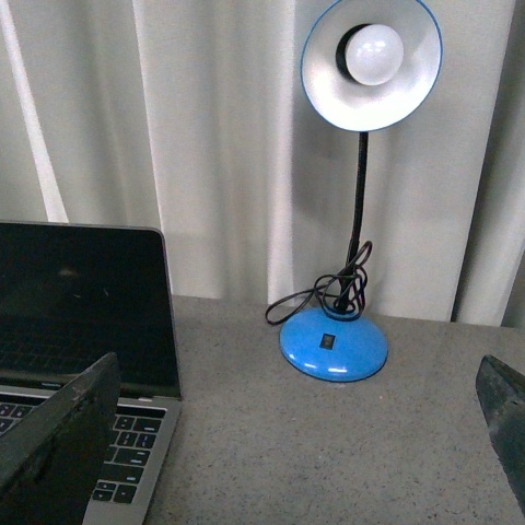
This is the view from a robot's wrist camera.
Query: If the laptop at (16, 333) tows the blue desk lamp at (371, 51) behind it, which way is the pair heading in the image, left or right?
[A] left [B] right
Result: A
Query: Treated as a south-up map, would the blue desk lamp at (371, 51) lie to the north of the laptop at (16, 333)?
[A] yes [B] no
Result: B
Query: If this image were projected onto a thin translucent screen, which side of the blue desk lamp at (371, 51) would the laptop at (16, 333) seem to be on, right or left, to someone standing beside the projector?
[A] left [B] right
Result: A
